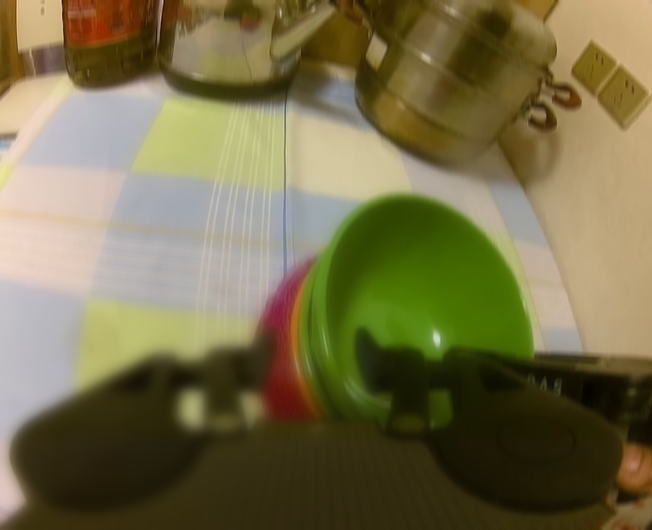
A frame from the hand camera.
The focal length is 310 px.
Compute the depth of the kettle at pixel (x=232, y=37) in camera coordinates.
307 millimeters
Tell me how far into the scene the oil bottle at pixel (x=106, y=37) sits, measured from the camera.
258 millimeters
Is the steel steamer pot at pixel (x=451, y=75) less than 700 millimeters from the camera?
yes
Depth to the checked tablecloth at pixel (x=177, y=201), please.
291 millimeters
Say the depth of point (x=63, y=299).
204 millimeters
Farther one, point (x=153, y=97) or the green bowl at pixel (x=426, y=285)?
point (x=153, y=97)
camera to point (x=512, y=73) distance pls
290 millimeters
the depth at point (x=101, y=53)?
276 millimeters
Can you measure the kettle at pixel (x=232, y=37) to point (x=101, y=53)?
199 millimeters
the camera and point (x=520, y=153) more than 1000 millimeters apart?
no
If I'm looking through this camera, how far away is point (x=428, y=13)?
273 millimeters
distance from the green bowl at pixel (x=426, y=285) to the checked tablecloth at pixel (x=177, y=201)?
248 millimeters
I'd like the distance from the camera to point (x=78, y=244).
231 millimeters
